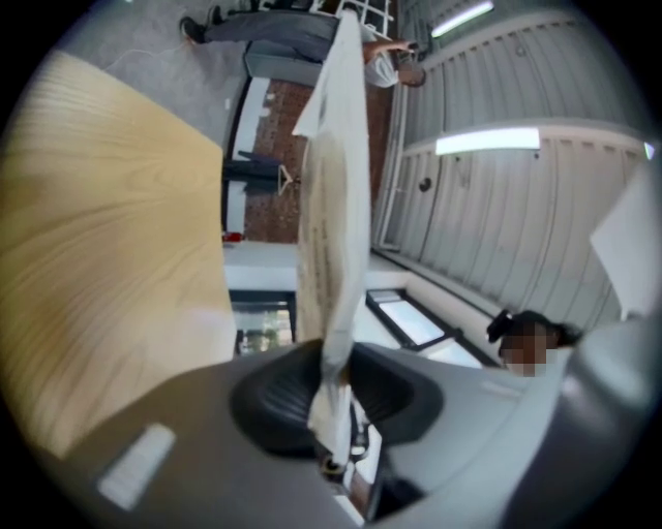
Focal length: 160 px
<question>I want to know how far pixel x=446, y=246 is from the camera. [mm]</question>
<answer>1863 mm</answer>
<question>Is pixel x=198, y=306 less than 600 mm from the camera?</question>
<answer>yes</answer>
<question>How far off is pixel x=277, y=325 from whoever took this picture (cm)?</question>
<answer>140.1 cm</answer>
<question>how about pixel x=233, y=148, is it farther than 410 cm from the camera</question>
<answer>no</answer>
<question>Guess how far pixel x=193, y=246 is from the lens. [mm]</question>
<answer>241 mm</answer>
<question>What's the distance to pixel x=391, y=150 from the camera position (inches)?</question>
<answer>90.8 in</answer>
